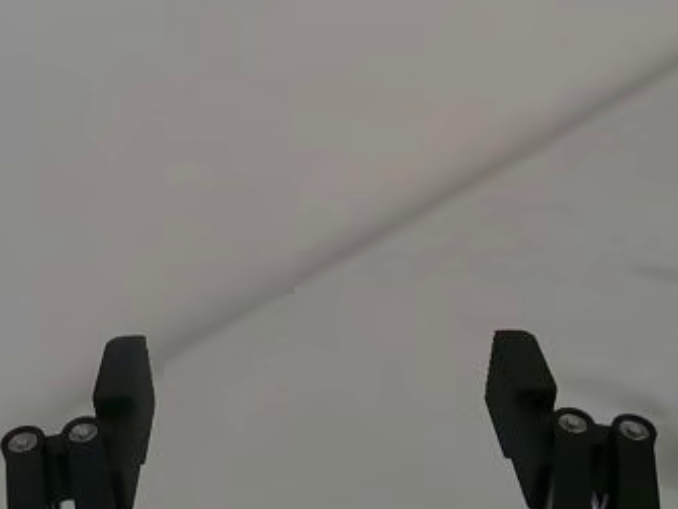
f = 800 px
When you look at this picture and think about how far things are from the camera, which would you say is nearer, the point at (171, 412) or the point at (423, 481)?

The point at (423, 481)

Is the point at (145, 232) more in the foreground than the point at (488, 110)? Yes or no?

Yes

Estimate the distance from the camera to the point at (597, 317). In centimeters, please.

42.8 centimeters

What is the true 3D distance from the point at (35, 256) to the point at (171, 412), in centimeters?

10.6 centimeters

